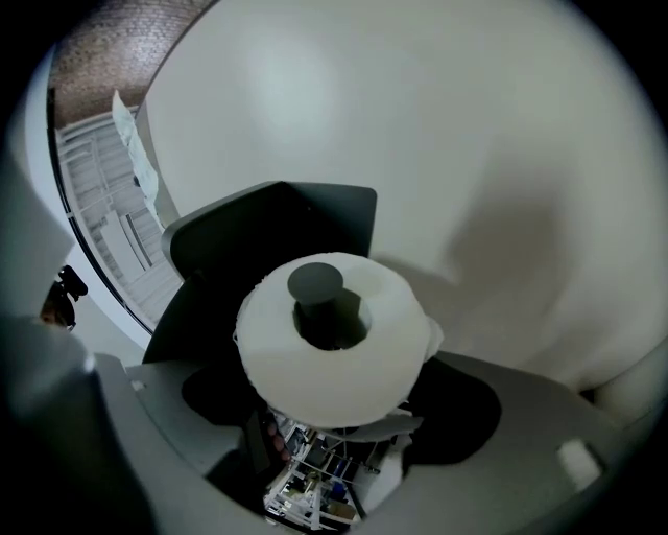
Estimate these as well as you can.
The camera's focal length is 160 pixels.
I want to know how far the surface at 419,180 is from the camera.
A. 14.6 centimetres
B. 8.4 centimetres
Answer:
B
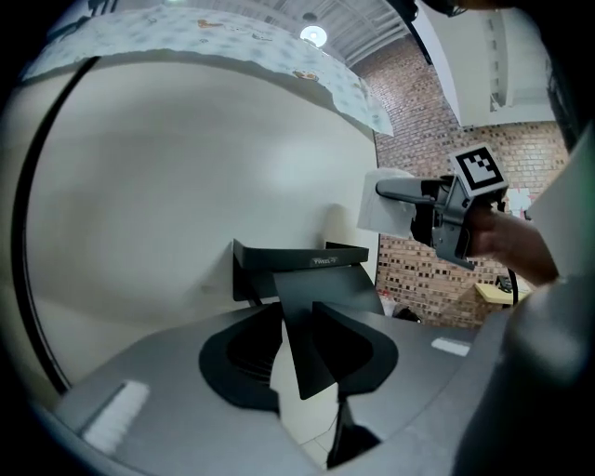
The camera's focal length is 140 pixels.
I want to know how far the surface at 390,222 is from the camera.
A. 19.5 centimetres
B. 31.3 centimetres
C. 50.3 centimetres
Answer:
A
